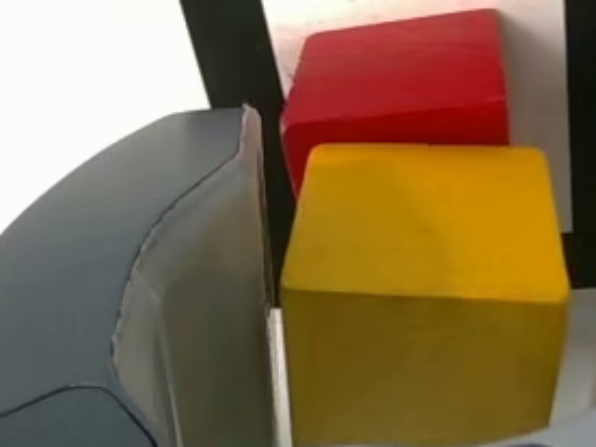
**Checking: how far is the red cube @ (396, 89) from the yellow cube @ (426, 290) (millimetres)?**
50

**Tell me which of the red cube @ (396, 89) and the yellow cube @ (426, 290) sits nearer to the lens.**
yellow cube

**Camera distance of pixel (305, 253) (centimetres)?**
12.6

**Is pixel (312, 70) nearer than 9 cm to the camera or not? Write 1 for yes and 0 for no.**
0

